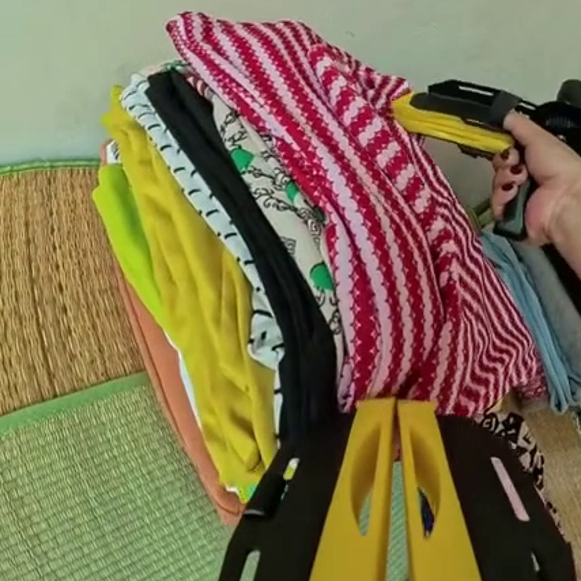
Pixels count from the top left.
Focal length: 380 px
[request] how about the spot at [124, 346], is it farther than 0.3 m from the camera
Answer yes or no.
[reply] Yes.
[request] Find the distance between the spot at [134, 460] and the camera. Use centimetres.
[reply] 42.2
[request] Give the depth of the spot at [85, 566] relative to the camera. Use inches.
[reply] 12.9
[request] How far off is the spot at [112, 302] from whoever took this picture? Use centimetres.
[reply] 51.2
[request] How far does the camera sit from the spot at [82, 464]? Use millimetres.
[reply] 392
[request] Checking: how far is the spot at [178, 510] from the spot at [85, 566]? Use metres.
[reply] 0.133
